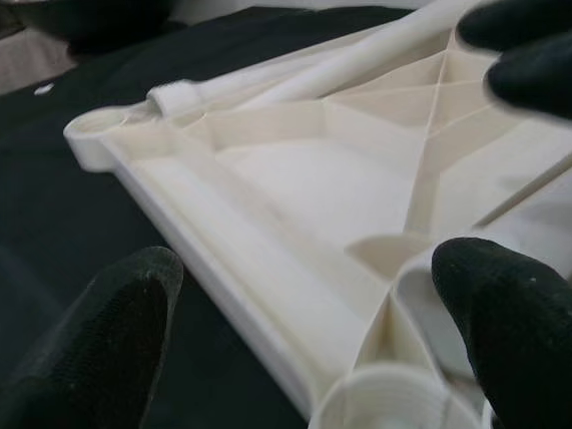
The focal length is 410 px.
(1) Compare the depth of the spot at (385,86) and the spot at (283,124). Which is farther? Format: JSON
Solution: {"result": "spot at (385,86)"}
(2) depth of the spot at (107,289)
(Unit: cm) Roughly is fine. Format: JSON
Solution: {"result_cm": 7}
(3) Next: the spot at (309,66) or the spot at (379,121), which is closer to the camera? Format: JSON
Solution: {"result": "spot at (379,121)"}
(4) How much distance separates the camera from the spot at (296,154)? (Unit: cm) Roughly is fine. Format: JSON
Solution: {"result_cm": 31}
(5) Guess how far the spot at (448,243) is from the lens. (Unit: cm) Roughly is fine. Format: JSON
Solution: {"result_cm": 10}
